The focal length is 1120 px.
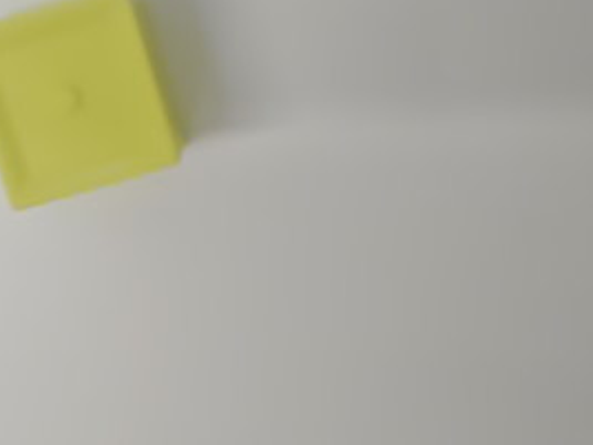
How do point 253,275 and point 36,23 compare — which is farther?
point 253,275

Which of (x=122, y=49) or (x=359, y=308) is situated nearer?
(x=122, y=49)

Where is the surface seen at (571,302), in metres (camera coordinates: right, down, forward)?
(0.099, 0.029, 0.408)

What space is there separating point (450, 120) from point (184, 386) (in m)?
0.135

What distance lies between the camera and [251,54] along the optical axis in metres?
0.390

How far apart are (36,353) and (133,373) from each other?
0.119 feet

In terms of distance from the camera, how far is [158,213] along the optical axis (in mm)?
397

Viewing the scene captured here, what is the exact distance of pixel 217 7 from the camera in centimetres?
38.7

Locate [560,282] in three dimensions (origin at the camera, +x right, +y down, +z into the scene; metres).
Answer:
(0.095, 0.022, 0.407)

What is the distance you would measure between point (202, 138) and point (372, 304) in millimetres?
85

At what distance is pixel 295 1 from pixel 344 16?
1.7cm

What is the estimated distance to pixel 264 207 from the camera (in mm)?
399

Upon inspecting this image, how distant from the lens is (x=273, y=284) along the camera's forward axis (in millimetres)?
403

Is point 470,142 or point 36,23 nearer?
point 36,23

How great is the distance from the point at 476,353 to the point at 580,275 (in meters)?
0.046

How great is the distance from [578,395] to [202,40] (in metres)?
0.187

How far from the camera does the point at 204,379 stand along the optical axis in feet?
1.338

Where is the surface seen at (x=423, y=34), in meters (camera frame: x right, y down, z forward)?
(0.043, -0.064, 0.392)

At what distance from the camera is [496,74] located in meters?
0.395

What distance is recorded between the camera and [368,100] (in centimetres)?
39.5

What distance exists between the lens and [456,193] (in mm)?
401
